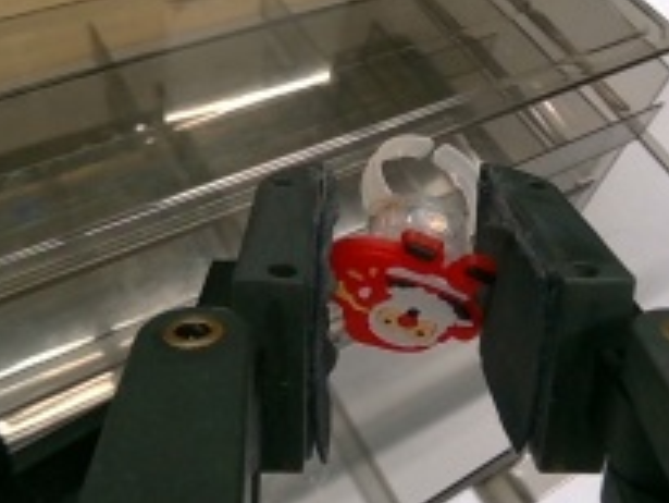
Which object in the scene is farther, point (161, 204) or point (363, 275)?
point (161, 204)

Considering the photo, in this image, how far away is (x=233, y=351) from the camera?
0.236 feet

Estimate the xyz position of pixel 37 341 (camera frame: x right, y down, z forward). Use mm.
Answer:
(-68, 20, 163)

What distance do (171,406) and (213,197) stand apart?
0.11m

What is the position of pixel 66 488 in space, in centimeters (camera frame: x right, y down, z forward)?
(-2.6, 2.3, 7.1)

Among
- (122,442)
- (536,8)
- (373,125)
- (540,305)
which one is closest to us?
(122,442)

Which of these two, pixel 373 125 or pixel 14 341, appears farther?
pixel 373 125

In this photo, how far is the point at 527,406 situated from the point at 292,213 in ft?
0.13

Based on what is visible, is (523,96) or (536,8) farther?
(536,8)

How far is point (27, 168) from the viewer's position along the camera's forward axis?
172mm

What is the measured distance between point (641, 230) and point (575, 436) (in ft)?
0.59

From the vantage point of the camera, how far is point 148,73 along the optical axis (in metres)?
0.20

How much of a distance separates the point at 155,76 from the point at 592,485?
0.19 m

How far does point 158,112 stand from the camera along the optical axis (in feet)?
0.62

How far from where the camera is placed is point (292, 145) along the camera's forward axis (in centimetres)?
18.6

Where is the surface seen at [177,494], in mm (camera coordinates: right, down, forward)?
(-12, 19, 55)

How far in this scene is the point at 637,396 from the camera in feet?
0.23

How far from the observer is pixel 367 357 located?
0.26 m

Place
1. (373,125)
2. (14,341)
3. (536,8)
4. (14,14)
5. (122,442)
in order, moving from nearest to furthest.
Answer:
(122,442)
(14,341)
(373,125)
(14,14)
(536,8)

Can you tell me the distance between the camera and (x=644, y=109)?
0.22 metres

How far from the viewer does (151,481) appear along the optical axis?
2.21 inches
